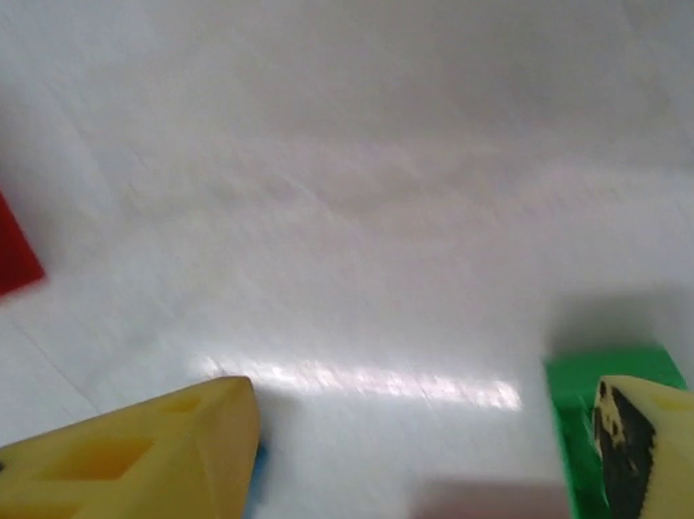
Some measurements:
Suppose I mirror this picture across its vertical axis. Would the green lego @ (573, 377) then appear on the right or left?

left

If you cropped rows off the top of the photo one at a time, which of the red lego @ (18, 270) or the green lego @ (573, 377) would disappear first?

the red lego

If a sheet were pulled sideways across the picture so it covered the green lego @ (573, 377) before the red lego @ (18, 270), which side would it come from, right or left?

right

